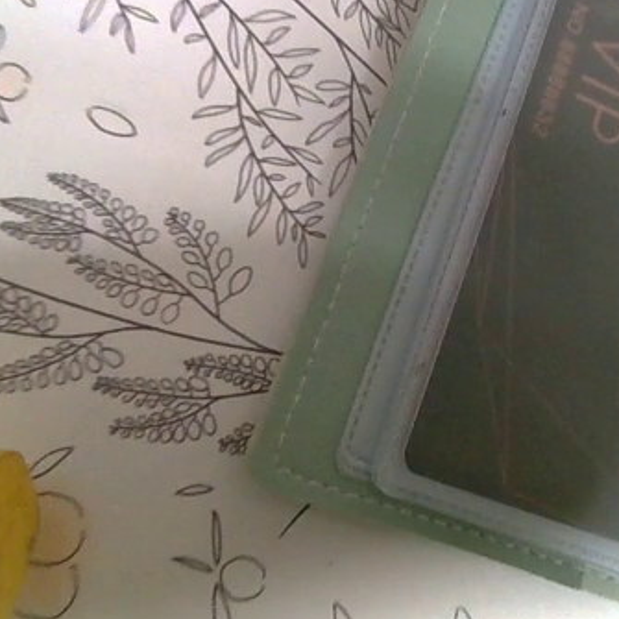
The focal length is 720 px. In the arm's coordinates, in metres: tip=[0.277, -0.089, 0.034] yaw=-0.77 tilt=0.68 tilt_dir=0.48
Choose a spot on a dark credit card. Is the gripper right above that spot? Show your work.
Dark credit card: pixel (592, 307)
Where the gripper would land: (367, 464)
Error right in the image ~ 0.036 m
Error up in the image ~ 0.023 m
Image right, in the arm's axes = (cos(yaw), sin(yaw)) = (cos(-0.77), sin(-0.77)) = (0.718, -0.696)
Image up, in the arm's axes = (-sin(yaw), cos(yaw)) = (0.696, 0.718)
Move = error right * image right + error up * image up = 0.036 * (0.718, -0.696) + 0.023 * (0.696, 0.718) = (0.042, -0.009) m
New position = tip + move = (0.277, -0.089) + (0.042, -0.009) = (0.319, -0.098) m
Distance to move = sqrt(0.042**2 + (-0.009)**2) = 0.043 m
Lined up (within 0.02 m)? 0.043 >= 0.02, so no
